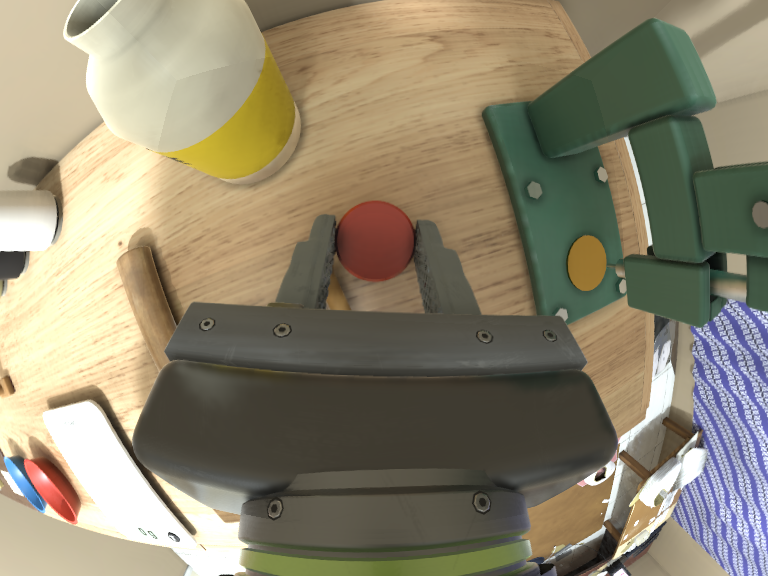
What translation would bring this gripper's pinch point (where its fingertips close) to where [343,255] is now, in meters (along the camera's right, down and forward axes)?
(-0.015, 0.013, -0.011)

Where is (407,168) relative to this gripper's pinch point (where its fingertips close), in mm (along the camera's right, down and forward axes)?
(21, -54, 42)

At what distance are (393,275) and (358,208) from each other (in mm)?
38

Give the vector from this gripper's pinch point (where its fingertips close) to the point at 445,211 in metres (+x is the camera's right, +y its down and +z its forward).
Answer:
(0.048, -0.025, 0.048)

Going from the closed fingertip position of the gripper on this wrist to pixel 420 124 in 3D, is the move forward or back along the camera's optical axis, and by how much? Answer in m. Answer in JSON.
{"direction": "forward", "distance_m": 0.038}

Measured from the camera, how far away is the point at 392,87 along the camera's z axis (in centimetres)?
19.3

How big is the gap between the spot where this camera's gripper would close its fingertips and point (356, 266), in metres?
0.023

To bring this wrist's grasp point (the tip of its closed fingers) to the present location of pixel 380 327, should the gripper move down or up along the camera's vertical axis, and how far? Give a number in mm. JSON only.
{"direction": "down", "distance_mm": 39}

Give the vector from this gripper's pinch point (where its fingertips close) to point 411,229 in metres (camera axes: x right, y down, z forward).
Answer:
(0.018, 0.000, -0.010)

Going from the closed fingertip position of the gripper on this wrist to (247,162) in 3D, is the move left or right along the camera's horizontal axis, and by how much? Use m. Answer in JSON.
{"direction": "left", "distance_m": 0.072}

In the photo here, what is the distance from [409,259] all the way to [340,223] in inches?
1.53

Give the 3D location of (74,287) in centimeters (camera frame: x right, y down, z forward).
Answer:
(-30.5, 0.0, 19.2)

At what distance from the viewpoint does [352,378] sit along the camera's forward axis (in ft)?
0.205

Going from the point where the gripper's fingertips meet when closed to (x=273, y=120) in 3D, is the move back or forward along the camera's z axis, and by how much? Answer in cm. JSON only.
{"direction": "back", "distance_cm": 2.4}

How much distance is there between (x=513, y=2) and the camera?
183mm

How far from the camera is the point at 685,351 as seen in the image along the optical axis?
1045 mm

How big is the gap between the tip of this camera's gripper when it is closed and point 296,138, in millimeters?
93

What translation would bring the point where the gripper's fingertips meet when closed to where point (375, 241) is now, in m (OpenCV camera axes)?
(0.000, 0.006, -0.011)

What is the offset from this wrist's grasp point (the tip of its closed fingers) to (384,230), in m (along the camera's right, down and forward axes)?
(0.005, 0.001, -0.011)

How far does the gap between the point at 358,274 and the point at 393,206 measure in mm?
38
